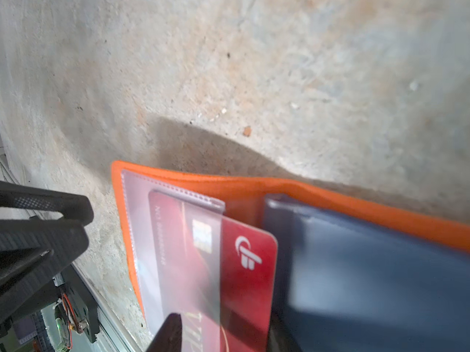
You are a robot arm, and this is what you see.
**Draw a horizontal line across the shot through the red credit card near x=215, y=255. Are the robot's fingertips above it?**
no

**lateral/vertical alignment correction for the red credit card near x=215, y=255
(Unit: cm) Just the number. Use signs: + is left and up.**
(+0.0, +2.9)

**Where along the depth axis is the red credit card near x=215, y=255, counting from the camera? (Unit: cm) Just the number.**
8.5

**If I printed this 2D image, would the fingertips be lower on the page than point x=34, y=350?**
no

